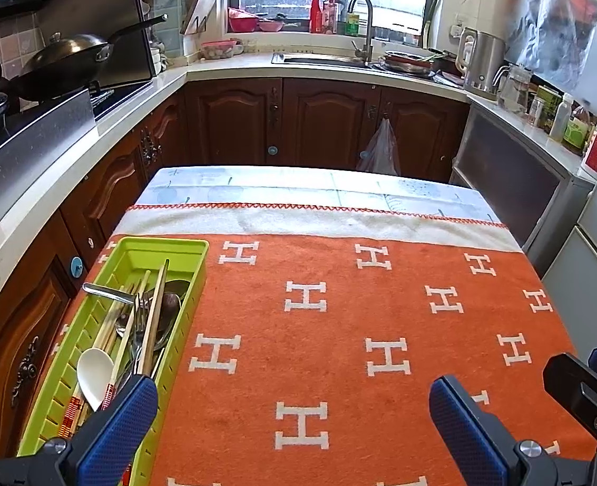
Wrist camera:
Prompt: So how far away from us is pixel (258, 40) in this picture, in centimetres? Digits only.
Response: 139.3

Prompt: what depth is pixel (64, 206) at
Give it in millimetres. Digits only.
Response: 427

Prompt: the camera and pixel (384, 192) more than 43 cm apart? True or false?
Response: true

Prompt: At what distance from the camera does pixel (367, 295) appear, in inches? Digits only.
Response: 14.5

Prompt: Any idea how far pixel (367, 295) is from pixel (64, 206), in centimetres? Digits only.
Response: 48.3

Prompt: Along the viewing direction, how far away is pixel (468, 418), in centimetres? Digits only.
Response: 7.5

